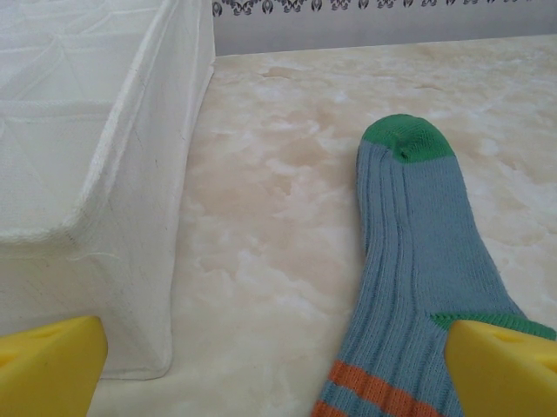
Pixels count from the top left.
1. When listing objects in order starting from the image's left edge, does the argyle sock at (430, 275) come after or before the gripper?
After
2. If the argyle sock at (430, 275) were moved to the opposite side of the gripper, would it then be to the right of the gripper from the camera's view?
No
